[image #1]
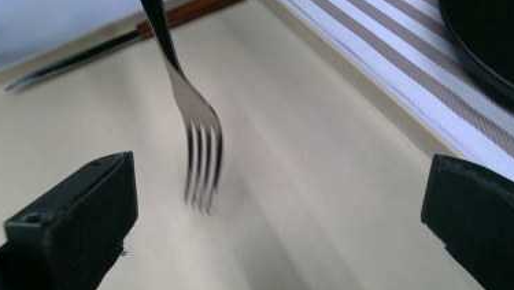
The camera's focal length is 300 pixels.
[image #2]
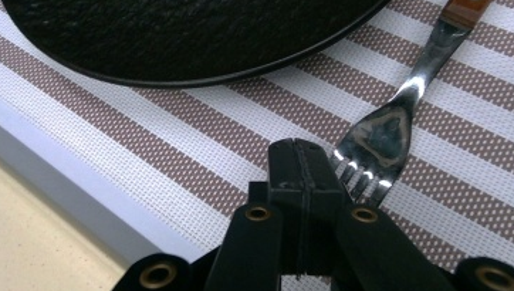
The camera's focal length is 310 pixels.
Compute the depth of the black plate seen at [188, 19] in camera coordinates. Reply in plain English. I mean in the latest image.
The black plate seen at [188, 19] sits about 13.4 centimeters away.

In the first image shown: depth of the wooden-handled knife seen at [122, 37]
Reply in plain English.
About 24.1 centimeters.

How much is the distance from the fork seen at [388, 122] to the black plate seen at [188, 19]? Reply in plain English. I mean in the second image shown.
Approximately 9.5 centimeters.

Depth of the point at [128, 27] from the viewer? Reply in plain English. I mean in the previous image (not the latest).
About 24.5 centimeters.

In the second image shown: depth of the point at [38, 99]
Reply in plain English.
Its depth is about 14.7 centimeters.

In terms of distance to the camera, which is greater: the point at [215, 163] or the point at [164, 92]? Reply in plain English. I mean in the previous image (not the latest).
Farther: the point at [164, 92]

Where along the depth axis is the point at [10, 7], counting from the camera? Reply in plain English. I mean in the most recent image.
Close to 13.5 centimeters.

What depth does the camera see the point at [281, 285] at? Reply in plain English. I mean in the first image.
I'd estimate 14.0 centimeters.

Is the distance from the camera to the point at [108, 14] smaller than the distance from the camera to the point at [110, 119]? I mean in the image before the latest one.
No.

